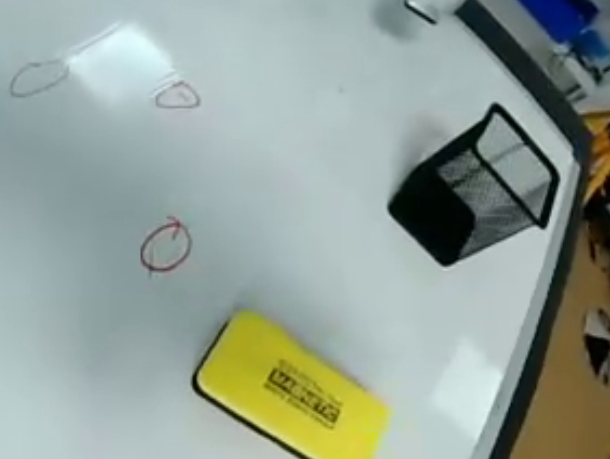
- the eraser near (290,397) vs the spot at (429,5) closest: eraser near (290,397)
- which farther the spot at (252,429) or the spot at (349,50): spot at (349,50)
- the spot at (301,260) depth estimate (cm): 29.7
- 3D distance between the spot at (156,364) and the spot at (301,260) (cm): 11.5
- the spot at (156,364) or the spot at (228,269) farther away: spot at (228,269)
- d(the eraser near (290,397), the spot at (252,429)) (cm): 3.1
- depth of the spot at (544,451) (cm): 134.7
